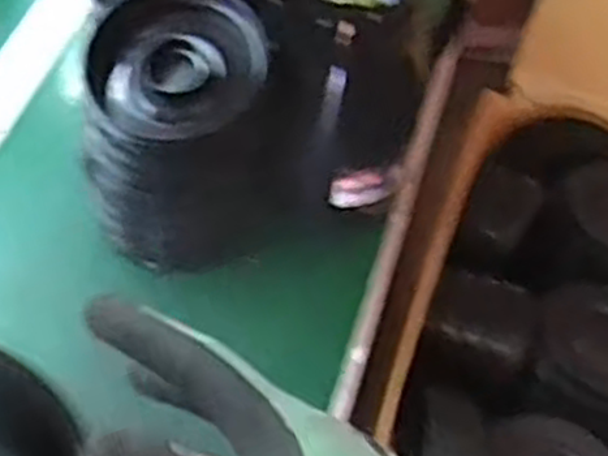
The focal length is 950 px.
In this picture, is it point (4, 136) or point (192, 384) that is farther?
point (4, 136)

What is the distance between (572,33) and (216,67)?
495 mm

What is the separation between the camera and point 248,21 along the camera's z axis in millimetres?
641

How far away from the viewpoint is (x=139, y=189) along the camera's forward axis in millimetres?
655

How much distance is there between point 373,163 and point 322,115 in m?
0.056

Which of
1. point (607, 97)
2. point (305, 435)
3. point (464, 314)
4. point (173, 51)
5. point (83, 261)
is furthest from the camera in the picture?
point (607, 97)

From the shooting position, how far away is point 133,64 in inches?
25.06

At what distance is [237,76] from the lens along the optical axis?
2.079ft

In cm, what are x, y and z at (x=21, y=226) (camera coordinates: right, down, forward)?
(-21.7, -0.2, 71.9)

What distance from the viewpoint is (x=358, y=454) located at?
0.309 m

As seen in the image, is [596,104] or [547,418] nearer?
[547,418]

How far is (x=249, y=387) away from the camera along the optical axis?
1.067ft

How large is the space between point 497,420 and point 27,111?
17.77 inches

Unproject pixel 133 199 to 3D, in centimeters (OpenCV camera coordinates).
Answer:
(-12.0, -2.0, 66.2)

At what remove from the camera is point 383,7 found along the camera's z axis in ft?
2.127

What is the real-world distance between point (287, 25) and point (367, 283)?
8.28 inches

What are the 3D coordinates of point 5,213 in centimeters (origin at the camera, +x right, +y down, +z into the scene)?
(-23.1, -1.2, 72.3)

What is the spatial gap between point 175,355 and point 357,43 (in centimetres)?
37.7

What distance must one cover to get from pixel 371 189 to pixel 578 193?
0.754ft

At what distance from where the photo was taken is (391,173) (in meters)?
0.728

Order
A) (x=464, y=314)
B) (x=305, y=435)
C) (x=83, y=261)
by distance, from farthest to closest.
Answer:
(x=464, y=314), (x=83, y=261), (x=305, y=435)

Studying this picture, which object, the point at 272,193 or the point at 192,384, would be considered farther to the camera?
the point at 272,193

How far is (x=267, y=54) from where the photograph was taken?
63.8cm
